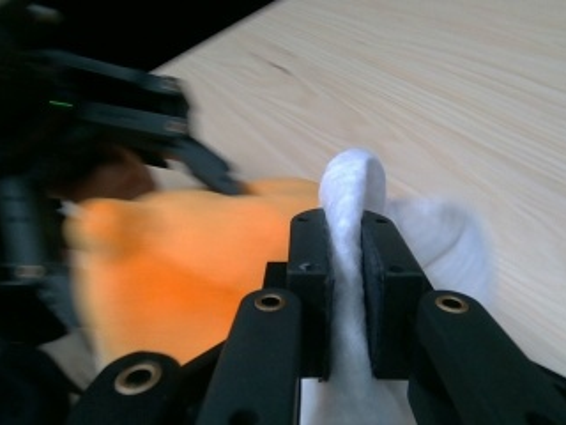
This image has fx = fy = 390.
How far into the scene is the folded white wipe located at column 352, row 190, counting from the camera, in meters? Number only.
0.103
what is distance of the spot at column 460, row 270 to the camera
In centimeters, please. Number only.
20.2
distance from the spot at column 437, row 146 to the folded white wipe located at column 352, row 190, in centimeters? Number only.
19.7
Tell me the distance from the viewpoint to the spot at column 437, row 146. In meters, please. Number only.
0.272
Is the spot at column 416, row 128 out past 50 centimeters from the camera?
No
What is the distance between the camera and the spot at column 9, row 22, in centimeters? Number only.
14.9
